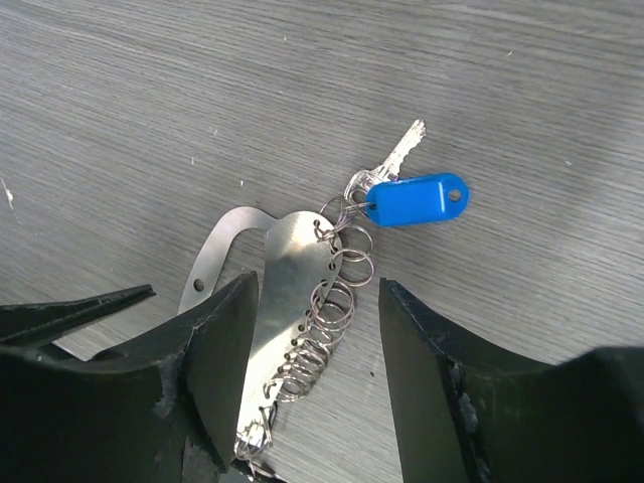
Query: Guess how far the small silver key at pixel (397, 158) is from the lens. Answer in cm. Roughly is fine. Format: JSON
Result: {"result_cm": 19}
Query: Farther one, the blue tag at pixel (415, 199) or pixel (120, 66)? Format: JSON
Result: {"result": "pixel (120, 66)"}
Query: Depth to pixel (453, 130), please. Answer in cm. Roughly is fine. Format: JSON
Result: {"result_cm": 18}
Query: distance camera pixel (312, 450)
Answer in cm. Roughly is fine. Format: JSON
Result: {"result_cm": 24}
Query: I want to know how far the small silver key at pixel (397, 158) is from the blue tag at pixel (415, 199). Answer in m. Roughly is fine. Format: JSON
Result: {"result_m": 0.02}
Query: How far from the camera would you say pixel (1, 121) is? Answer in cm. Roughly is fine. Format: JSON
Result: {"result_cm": 27}
